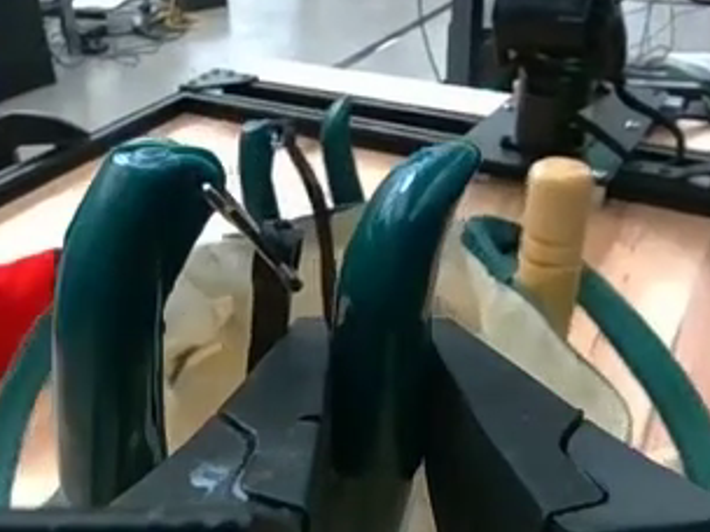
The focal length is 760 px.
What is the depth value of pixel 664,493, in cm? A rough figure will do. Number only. 6
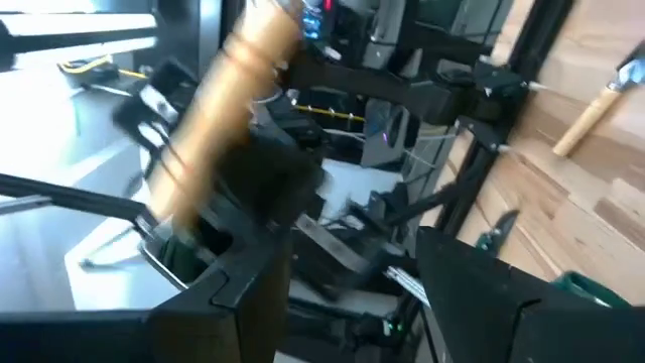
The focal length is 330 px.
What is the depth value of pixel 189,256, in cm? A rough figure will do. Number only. 20
